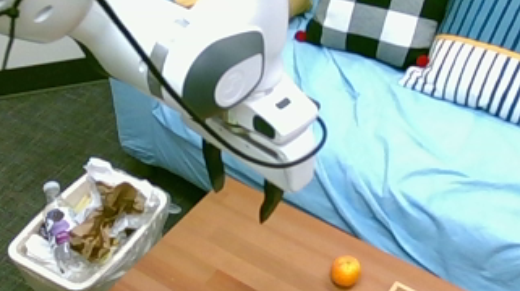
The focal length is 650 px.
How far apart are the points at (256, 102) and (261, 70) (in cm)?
6.7
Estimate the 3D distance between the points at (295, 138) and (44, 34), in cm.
37.9
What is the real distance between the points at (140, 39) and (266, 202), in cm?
30.0
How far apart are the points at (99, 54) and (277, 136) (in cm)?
21.1
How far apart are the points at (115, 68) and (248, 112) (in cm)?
15.6
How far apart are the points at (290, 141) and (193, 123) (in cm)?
16.7
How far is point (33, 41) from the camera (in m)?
0.426
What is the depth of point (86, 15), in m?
0.433
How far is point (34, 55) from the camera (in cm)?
44.9
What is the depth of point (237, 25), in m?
0.629
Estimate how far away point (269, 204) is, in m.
0.859
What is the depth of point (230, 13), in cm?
62.6
